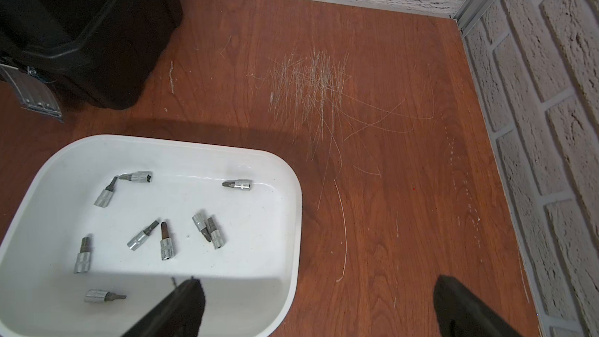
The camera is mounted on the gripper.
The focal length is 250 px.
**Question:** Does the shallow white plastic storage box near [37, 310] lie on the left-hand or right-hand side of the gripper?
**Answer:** In this image, the shallow white plastic storage box sits on the gripper's left.

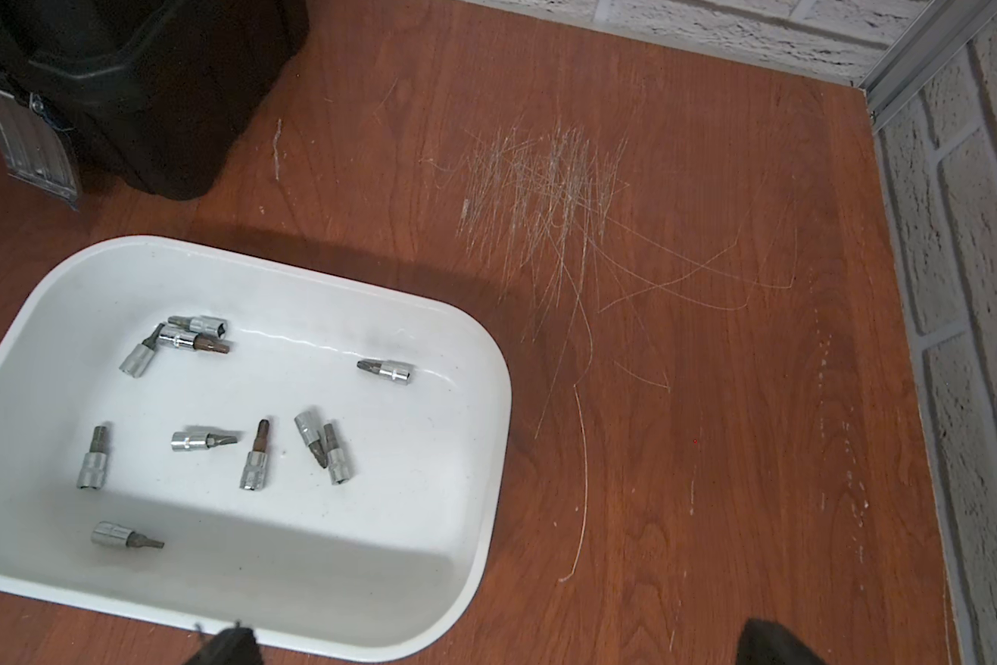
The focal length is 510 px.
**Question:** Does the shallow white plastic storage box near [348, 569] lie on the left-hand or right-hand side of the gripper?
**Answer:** In this image, the shallow white plastic storage box sits on the gripper's left.

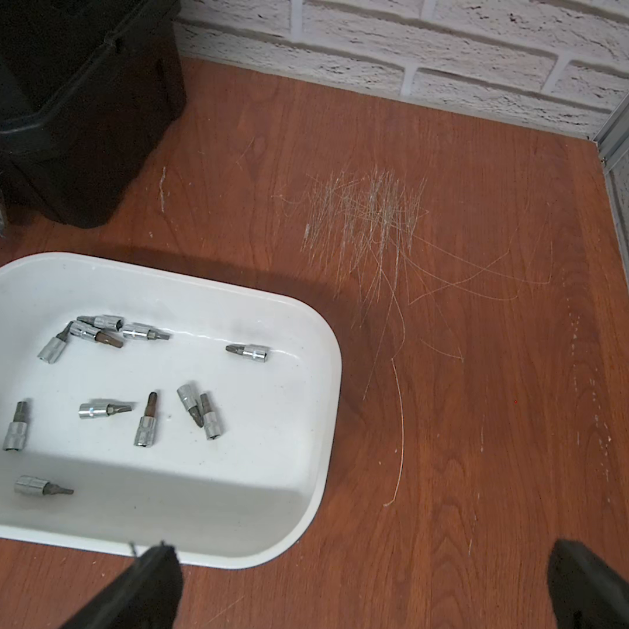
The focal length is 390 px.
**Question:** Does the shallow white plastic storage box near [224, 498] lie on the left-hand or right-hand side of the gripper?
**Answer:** In this image, the shallow white plastic storage box sits on the gripper's left.

